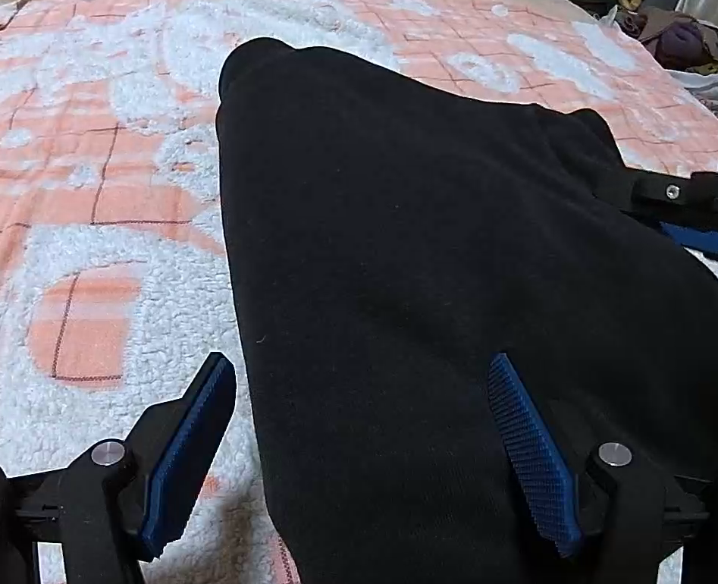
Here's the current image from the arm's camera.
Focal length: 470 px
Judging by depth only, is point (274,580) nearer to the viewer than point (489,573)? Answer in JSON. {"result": false}
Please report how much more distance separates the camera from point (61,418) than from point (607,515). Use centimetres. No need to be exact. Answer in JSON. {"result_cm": 7}
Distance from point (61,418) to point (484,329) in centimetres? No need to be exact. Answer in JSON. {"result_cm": 15}
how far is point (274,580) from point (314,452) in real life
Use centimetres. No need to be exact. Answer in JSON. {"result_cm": 5}
